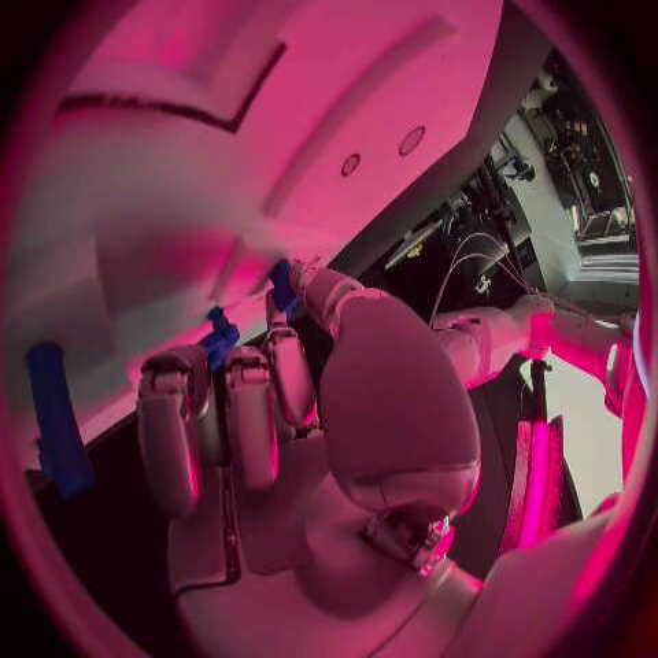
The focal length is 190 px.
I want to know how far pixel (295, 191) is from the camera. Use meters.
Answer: Seen from the camera, pixel (295, 191) lies at a depth of 0.079 meters.
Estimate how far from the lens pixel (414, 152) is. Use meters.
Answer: Pixel (414, 152) lies at roughly 0.109 meters from the camera.
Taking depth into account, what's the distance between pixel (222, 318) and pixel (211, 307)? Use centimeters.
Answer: Straight-line distance, pixel (222, 318) to pixel (211, 307): 1.1 centimeters.
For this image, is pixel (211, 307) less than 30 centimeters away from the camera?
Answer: yes
